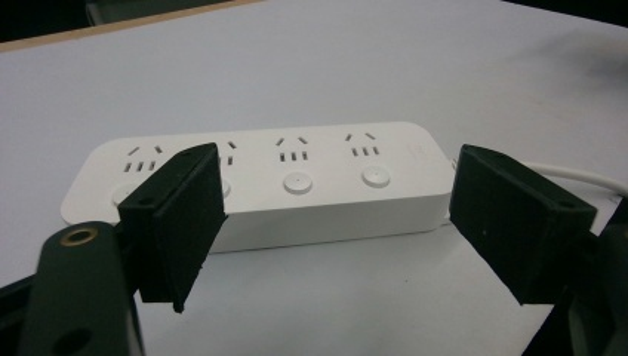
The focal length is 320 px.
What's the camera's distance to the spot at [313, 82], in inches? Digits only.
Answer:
12.7
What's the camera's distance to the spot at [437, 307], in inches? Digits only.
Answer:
6.0
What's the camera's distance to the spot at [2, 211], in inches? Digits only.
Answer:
7.6
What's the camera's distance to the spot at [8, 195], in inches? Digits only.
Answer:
8.0
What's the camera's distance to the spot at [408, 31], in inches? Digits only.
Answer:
17.3
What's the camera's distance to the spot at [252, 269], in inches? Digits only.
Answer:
6.6
